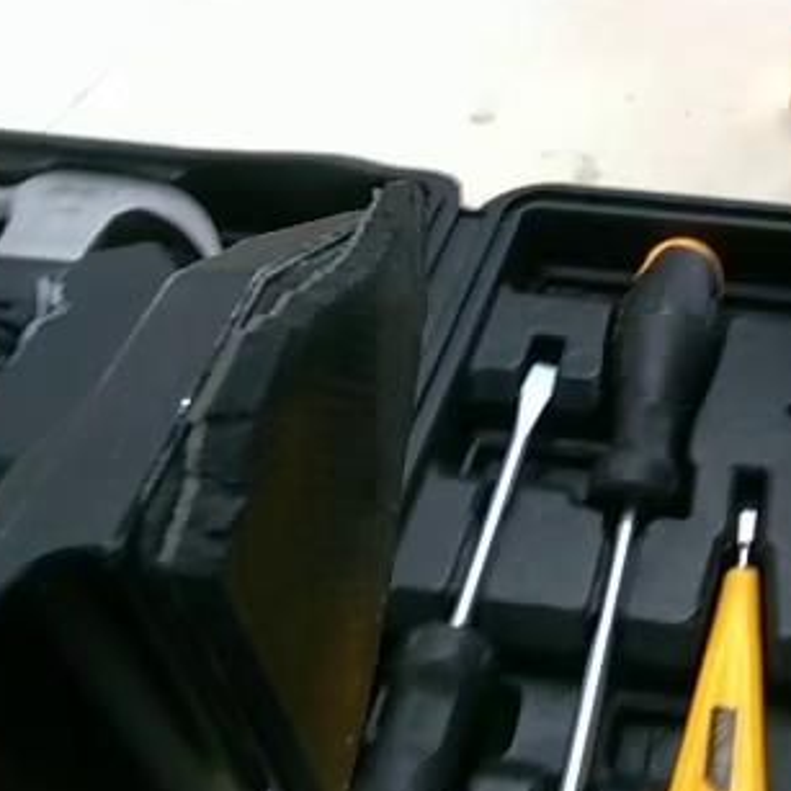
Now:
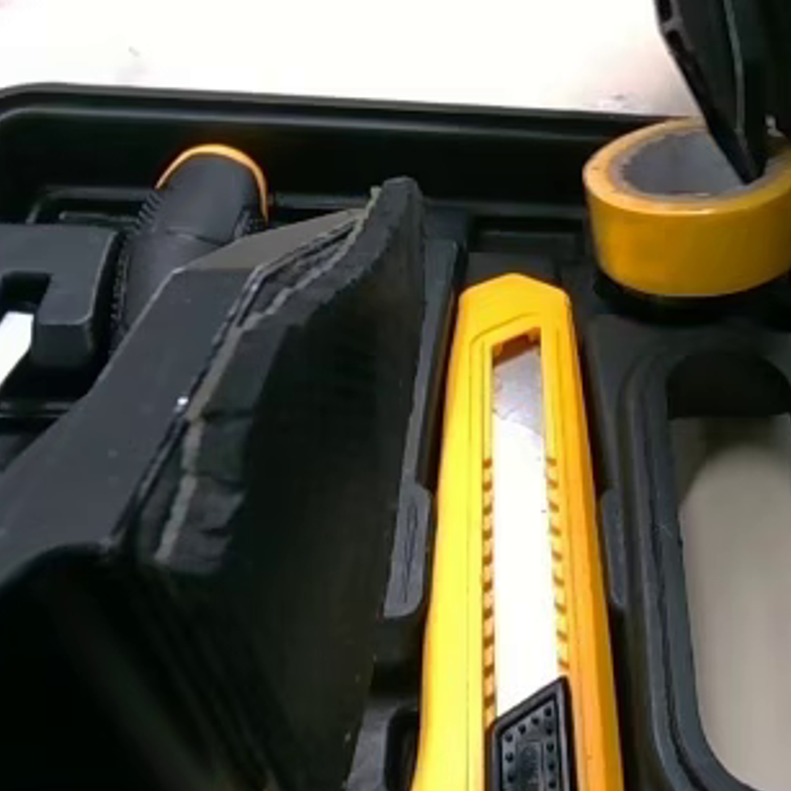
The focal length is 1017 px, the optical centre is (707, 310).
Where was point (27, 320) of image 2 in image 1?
[550, 372]
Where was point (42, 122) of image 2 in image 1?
[552, 214]
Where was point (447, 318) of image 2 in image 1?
out of view
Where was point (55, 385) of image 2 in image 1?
[569, 426]
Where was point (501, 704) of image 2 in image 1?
out of view
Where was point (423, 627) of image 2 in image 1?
out of view
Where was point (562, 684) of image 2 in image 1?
out of view
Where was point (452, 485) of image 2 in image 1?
out of view
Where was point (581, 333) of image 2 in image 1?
out of view
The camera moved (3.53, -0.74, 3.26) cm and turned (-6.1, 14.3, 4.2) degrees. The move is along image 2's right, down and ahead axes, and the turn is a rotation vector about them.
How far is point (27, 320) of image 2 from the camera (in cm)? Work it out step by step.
Match in image 1: (550, 372)
Lens distortion: too large to triangulate
Depth: about 19.3 cm
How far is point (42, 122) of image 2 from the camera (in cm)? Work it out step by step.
Match in image 1: (552, 214)
Lens distortion: too large to triangulate
Depth: about 22.3 cm
